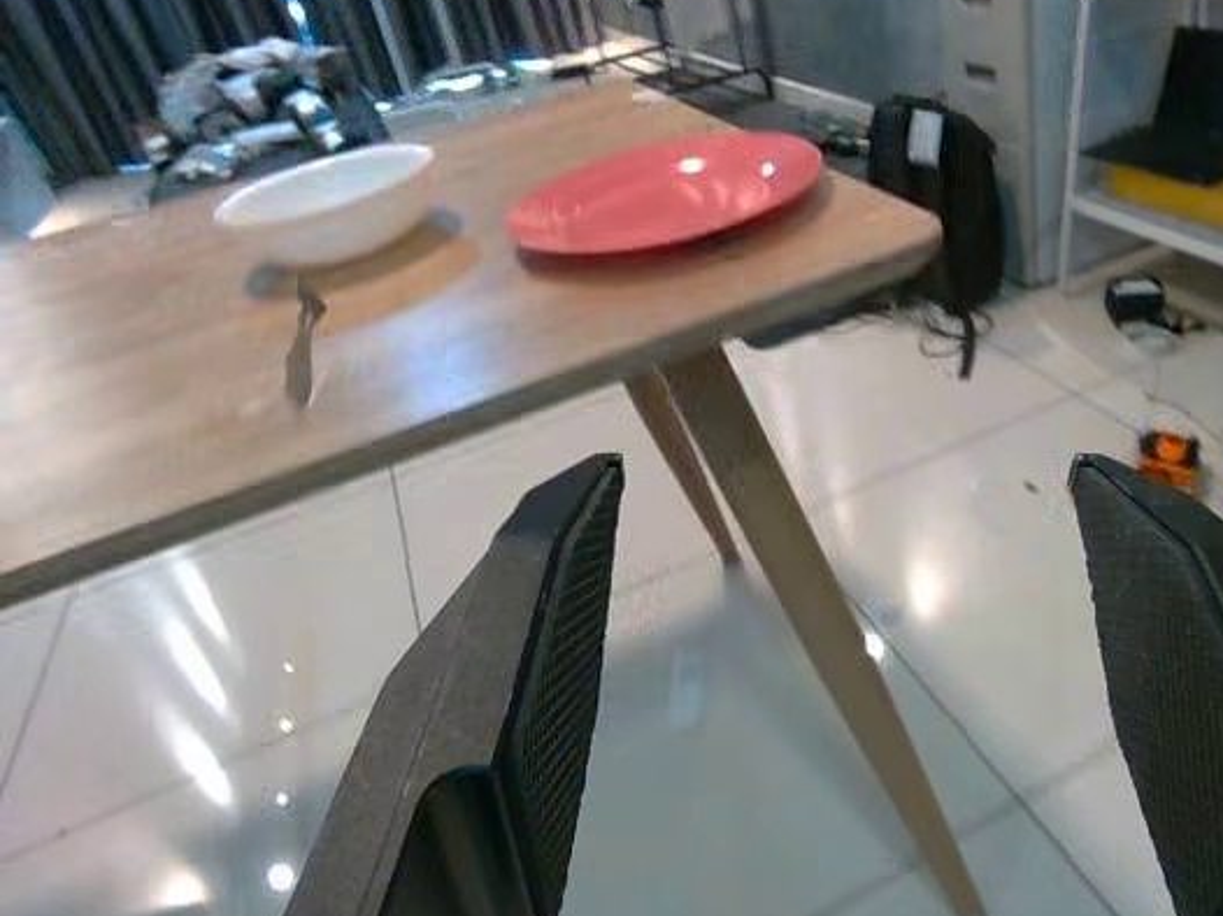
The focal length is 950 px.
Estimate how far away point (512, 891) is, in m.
0.069
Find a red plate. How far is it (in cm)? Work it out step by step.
Location: (668, 194)
Edges: (510, 231), (821, 158)
Size in pixels = sqrt((821 - 510)^2 + (231 - 158)^2) = 319 px
Physical size ≈ 19.3 cm
Distance = focal length * physical size / size in pixels = 950 * 19.3 / 319 = 57.5 cm
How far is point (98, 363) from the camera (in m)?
0.551
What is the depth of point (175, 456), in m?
0.432
